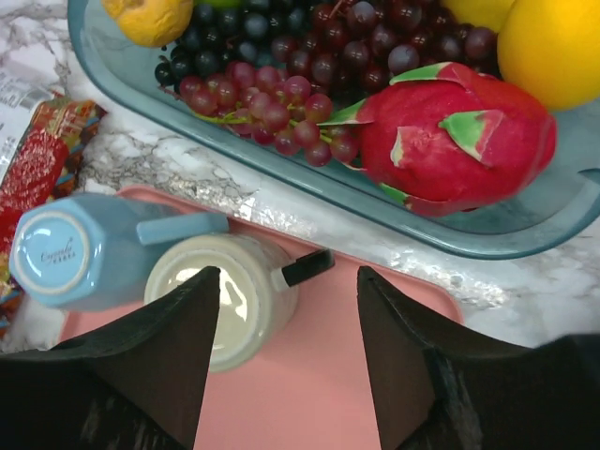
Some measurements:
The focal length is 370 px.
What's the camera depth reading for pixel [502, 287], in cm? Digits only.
28.1

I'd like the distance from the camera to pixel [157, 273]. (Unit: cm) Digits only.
22.2

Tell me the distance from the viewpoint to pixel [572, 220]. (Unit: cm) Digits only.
20.2

